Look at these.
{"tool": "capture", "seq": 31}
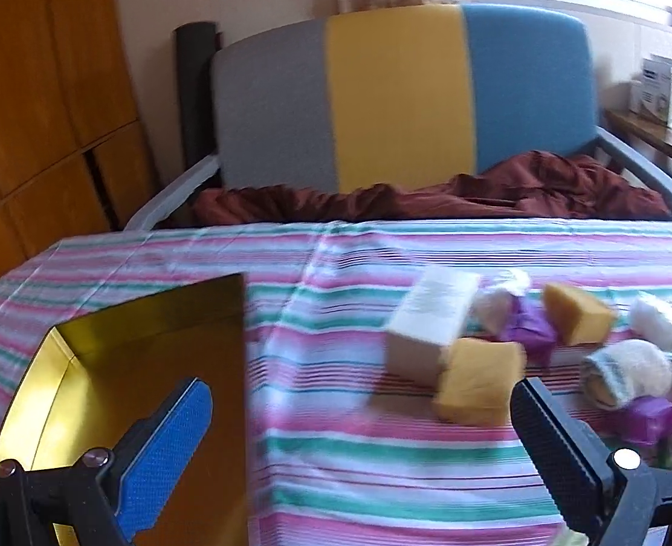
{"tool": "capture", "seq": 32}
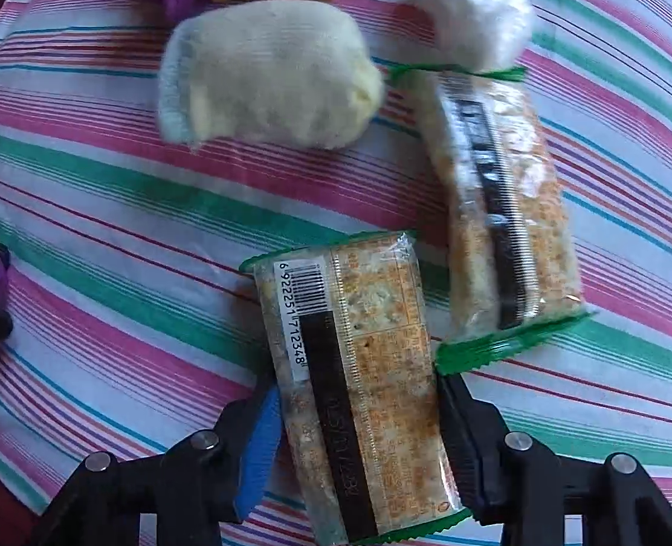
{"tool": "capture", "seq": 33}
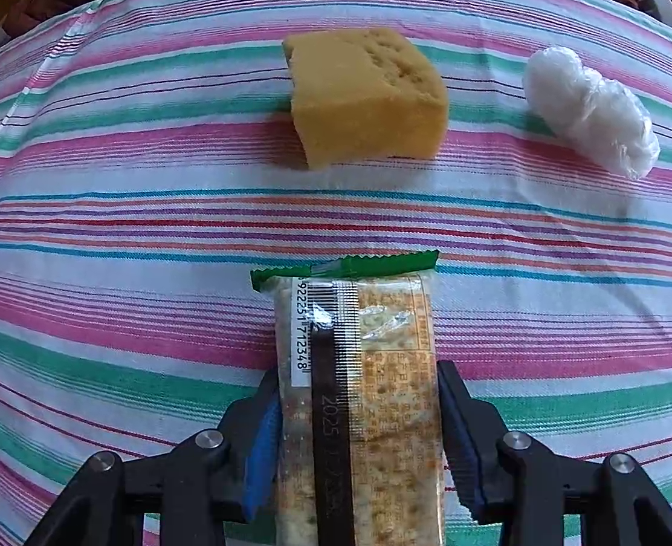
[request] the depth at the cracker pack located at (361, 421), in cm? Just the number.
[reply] 9.8
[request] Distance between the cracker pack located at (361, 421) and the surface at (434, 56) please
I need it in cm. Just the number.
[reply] 18.0
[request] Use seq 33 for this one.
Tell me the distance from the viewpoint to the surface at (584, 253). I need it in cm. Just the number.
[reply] 12.9
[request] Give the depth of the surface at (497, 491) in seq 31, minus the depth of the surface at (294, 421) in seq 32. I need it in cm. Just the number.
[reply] 9.8
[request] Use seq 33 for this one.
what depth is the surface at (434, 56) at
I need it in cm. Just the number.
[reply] 17.1
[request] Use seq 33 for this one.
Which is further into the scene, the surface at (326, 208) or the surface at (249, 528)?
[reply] surface at (326, 208)
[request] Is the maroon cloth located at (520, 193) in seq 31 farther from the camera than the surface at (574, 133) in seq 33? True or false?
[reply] true
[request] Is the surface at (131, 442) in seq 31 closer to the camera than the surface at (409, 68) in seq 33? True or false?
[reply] true
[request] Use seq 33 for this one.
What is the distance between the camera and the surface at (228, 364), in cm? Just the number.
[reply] 12.3
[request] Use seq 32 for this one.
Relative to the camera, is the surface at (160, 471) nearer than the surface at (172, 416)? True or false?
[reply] true
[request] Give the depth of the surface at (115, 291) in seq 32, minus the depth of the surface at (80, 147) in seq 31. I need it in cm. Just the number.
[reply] -89.8
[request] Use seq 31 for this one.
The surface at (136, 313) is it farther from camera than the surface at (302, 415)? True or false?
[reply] true
